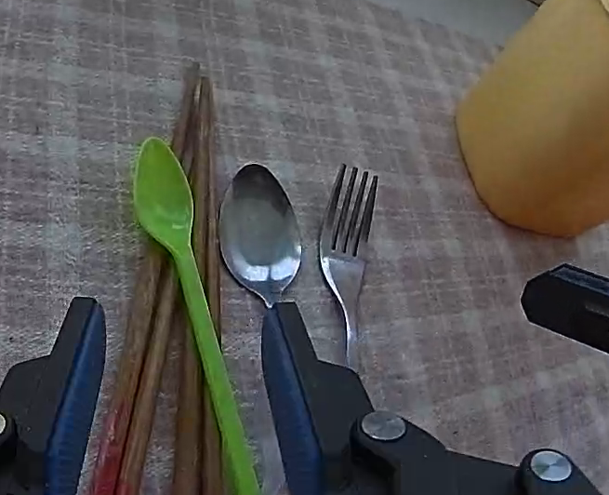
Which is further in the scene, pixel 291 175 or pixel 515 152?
pixel 515 152

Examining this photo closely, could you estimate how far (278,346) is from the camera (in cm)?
10.3

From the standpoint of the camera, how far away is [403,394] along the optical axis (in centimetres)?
23.5

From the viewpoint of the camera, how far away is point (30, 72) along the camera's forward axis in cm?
20.7

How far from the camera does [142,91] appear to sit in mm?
234

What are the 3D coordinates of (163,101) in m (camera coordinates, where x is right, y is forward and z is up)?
(-0.060, 0.237, 0.063)

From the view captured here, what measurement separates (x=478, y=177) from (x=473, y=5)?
0.24 meters

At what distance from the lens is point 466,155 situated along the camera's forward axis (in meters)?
0.33

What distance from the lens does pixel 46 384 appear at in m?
0.09

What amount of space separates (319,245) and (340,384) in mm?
154

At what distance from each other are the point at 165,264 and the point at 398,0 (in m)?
0.31

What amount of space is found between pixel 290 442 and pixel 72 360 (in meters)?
0.04

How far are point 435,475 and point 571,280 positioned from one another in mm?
140

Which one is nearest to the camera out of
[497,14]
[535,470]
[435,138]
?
[535,470]

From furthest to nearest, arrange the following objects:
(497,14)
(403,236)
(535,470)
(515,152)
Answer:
(497,14)
(515,152)
(403,236)
(535,470)

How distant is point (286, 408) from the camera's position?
0.09 meters

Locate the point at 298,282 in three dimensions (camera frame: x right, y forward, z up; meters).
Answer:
(-0.002, 0.233, -0.014)

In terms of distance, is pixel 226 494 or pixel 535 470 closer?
pixel 535 470

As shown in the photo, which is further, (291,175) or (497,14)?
(497,14)

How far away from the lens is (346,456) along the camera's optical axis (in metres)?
0.08

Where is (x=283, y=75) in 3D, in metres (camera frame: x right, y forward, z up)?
(-0.010, 0.286, 0.088)

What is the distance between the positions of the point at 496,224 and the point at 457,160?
0.146 ft

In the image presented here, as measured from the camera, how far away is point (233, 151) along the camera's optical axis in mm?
246
